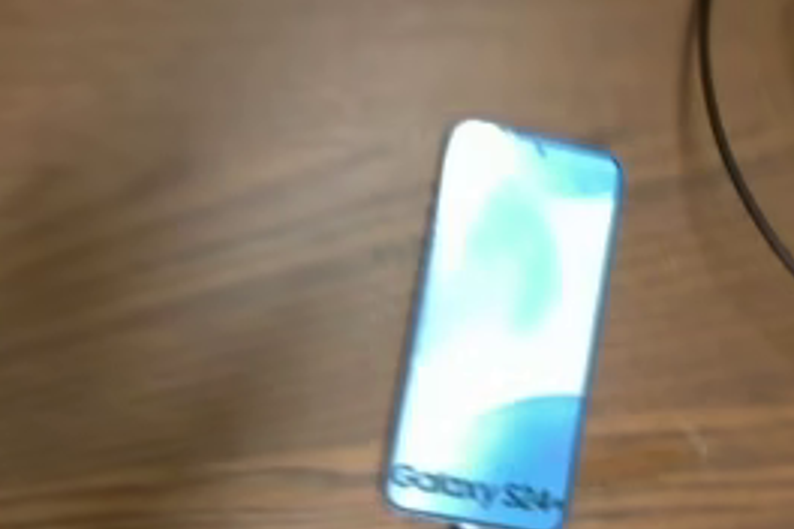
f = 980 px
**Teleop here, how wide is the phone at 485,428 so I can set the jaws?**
7.5 centimetres

